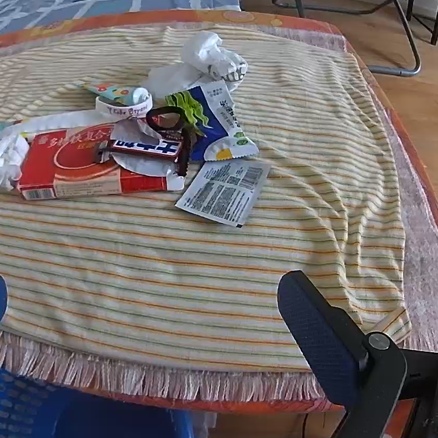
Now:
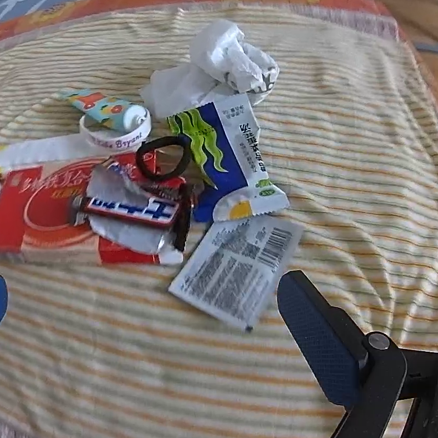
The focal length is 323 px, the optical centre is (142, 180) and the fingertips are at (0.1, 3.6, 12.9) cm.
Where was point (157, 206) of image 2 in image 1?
[165, 145]
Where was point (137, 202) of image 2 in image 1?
[150, 142]
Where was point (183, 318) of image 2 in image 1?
[188, 226]
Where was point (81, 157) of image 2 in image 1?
[98, 123]
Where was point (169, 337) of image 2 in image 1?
[179, 240]
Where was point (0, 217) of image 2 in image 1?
[31, 165]
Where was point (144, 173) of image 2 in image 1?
[154, 124]
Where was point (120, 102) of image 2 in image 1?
[127, 88]
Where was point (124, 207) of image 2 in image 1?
[141, 145]
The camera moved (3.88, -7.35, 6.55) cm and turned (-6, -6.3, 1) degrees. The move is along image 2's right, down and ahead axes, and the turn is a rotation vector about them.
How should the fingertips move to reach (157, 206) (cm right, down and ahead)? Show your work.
In image 1: (165, 145)
Lens distortion: small
Corrected for the turn = (165, 145) rotated by (6, 6.3, -1) degrees = (201, 109)
Shift in y = 109 − 206 = -97 px
Pixels from centre = 109 − 180 = -71 px
Depth = (focal length × move down − pixels from centre × move ahead) / shift = (323 × (-7.35) − (-71) × 6.55) / (-97) = (-2374.05 − (-465.05)) / (-97) = -1909 / (-97) = 19.7 cm
Right of the camera = (x − centre x) × depth / focal length = (157 − 142) × 19.7 / 323 = 0.9 cm
Down from the camera = (y − centre y) × depth / focal length = (206 − 180) × 19.7 / 323 = 1.6 cm
From the fingertips = (right, down, depth) − fingertips = (0.9, 1.6, 19.7) − (0.1, 3.6, 12.9) = (0.8, -2.0, 6.8) cm
Would the fingertips close on that exact spot? no
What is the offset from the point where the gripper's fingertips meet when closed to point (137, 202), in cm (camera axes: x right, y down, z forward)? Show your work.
In image 1: (150, 142)
Lens distortion: small
Corrected for the turn = (150, 142) rotated by (6, 6.3, -1) degrees = (185, 106)
Shift in y = 106 − 202 = -96 px
Pixels from centre = 106 − 180 = -74 px
Depth = (focal length × move down − pixels from centre × move ahead) / shift = (323 × (-7.35) − (-74) × 6.55) / (-96) = (-2374.05 − (-484.7)) / (-96) = -1889.35 / (-96) = 19.7 cm
Right of the camera = (x − centre x) × depth / focal length = (137 − 142) × 19.7 / 323 = -0.3 cm
Down from the camera = (y − centre y) × depth / focal length = (202 − 180) × 19.7 / 323 = 1.3 cm
From the fingertips = (right, down, depth) − fingertips = (-0.3, 1.3, 19.7) − (0.1, 3.6, 12.9) = (-0.4, -2.3, 6.8) cm
Would the fingertips close on that exact spot? no
